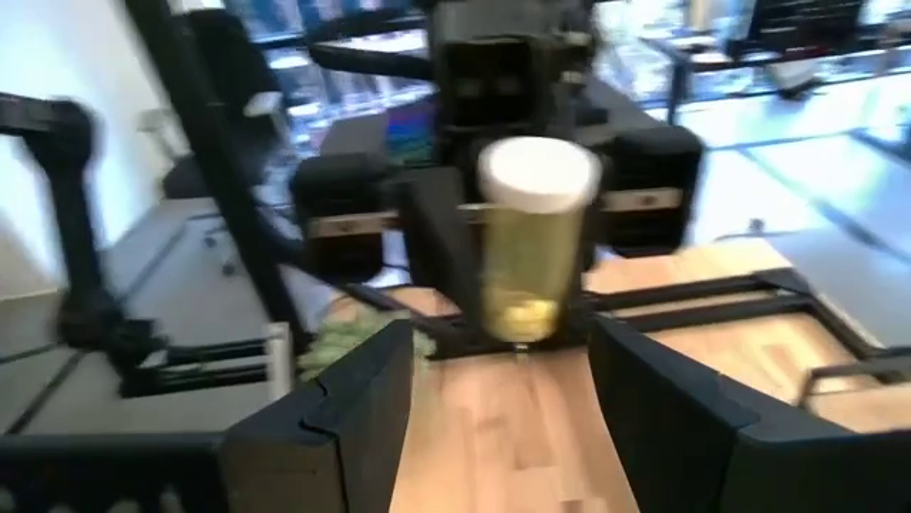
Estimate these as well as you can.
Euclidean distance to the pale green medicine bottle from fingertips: 46 mm
